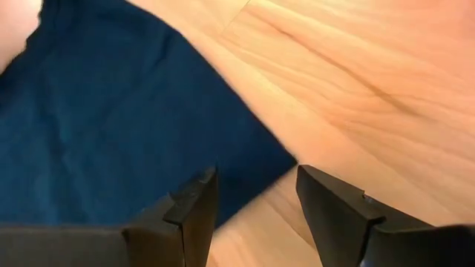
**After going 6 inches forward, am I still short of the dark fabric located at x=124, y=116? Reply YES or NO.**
NO

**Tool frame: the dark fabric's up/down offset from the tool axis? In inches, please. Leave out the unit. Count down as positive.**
-0.5

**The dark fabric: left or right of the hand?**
left

